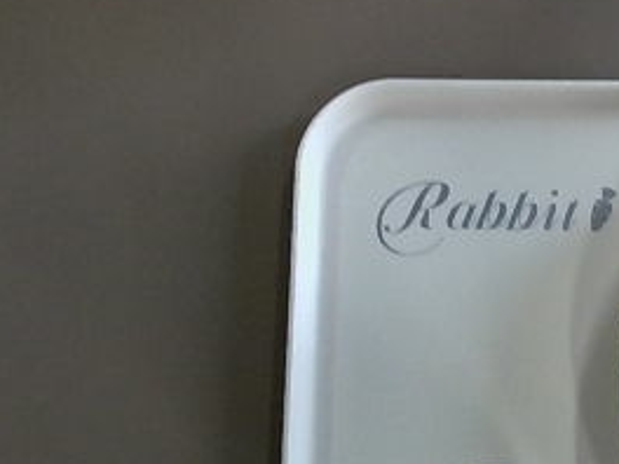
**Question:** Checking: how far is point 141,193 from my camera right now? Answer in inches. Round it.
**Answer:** 16 inches

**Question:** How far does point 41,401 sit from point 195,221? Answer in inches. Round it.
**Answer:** 3 inches

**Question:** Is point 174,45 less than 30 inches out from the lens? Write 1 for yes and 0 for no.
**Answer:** 1

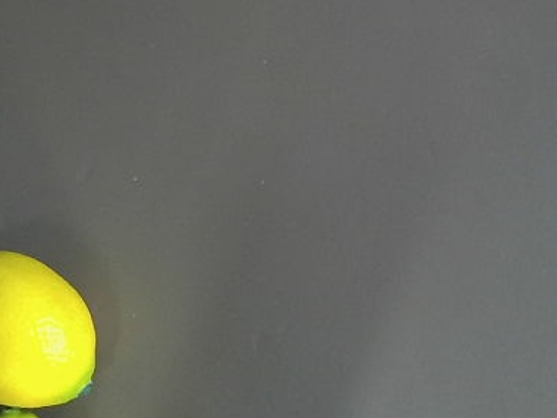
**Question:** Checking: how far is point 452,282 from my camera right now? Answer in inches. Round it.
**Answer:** 13 inches

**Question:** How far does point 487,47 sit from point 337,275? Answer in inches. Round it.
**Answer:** 6 inches

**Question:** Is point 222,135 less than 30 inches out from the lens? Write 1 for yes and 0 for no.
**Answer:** 1

